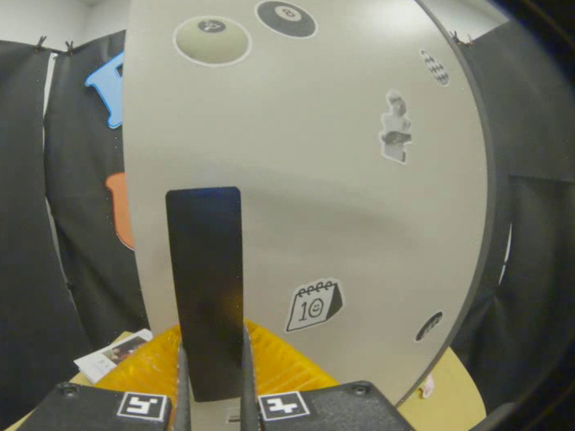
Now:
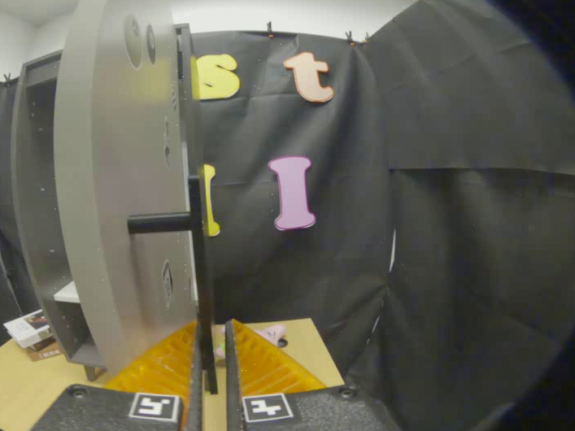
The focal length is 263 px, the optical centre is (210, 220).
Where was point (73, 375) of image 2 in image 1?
hidden
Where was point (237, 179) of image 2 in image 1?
hidden
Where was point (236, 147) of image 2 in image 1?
hidden
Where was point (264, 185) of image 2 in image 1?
hidden
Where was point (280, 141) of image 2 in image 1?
hidden
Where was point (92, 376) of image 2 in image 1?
hidden
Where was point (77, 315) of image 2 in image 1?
hidden
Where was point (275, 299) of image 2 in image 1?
hidden
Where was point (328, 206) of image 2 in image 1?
hidden
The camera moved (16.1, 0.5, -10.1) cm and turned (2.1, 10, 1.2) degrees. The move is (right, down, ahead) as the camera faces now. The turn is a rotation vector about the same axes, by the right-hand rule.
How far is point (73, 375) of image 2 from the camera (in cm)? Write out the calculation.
Same point in image 1: hidden, so can't triangulate
Depth by eye ≈ 56.7 cm
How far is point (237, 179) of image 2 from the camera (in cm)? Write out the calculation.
Same point in image 1: hidden, so can't triangulate
Depth by eye ≈ 94.9 cm
